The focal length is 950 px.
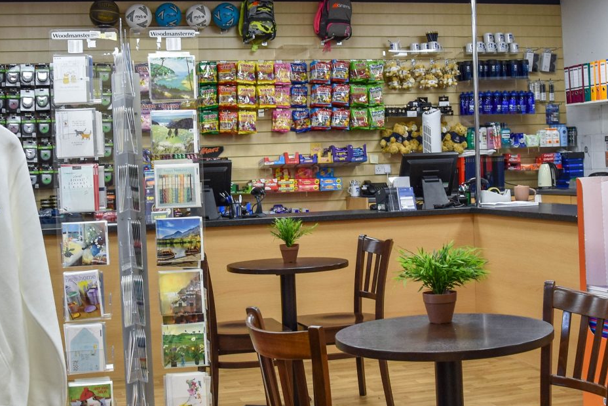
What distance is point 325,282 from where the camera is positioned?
657cm

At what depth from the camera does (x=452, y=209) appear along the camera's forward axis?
6.65 m

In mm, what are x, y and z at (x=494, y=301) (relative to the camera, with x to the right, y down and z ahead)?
(1272, 653, 6310)

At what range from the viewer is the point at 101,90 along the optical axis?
3761 millimetres

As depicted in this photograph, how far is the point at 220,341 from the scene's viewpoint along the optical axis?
4.84 m

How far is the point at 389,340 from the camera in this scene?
284 centimetres

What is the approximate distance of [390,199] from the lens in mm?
6921

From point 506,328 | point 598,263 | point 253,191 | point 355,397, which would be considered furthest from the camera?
point 253,191

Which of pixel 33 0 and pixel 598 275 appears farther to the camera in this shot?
pixel 33 0

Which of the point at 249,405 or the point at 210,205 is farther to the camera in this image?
the point at 210,205

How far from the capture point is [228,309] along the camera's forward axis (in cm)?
640

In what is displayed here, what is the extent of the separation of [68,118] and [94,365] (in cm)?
96

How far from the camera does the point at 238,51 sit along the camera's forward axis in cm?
926

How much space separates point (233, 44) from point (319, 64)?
0.89 metres

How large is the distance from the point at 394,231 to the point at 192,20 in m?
3.53

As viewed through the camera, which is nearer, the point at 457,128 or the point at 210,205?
the point at 210,205

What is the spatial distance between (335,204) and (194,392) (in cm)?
561

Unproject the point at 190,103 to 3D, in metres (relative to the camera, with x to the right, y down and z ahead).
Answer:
(-0.46, -0.41, 3.90)

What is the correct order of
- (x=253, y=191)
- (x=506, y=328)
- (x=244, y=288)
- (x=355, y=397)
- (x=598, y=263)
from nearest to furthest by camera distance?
(x=506, y=328)
(x=598, y=263)
(x=355, y=397)
(x=244, y=288)
(x=253, y=191)

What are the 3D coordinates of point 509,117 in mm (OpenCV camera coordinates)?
(2188, -915, 10046)

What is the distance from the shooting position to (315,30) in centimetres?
946

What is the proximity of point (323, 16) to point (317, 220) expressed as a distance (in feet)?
11.1

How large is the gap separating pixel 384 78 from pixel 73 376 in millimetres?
6136
